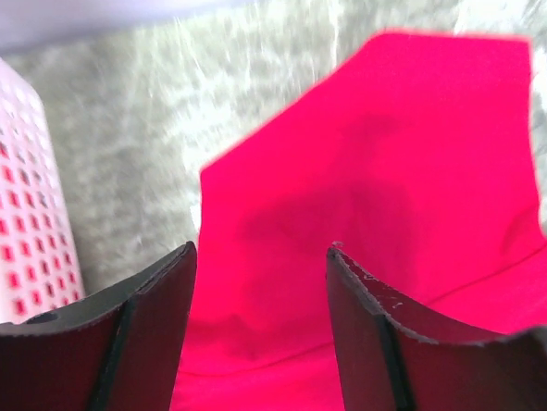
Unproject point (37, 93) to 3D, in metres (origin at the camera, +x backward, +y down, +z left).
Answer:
(-0.211, -0.066, 0.138)

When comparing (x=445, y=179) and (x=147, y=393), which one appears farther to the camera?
(x=445, y=179)

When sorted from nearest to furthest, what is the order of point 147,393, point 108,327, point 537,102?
point 108,327 → point 147,393 → point 537,102

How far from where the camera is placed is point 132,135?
8.21 inches

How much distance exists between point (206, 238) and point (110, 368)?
13.6cm

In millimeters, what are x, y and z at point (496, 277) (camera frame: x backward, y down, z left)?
(-196, 39, -123)

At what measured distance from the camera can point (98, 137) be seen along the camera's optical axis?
0.210m

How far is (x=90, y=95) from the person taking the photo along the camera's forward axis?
20.9 cm

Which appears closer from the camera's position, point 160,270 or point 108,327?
point 108,327

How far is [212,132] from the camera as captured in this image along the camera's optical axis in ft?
0.674

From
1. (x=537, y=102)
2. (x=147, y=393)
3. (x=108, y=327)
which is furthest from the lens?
(x=537, y=102)

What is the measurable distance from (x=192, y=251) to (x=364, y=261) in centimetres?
10.0

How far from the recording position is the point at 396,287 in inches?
7.85

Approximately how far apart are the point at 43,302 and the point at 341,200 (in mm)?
152

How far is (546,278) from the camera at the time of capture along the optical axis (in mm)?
193

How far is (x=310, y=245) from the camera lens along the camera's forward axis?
203 mm

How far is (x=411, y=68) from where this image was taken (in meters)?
0.193

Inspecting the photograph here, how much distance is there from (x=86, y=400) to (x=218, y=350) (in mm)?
141

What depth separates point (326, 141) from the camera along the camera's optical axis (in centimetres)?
19.9

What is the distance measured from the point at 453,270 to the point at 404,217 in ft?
0.132

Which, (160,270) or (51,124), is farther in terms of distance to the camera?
(51,124)

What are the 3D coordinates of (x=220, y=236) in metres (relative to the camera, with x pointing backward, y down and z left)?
(-0.208, 0.018, 0.030)

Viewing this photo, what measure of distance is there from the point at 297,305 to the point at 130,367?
0.426 ft
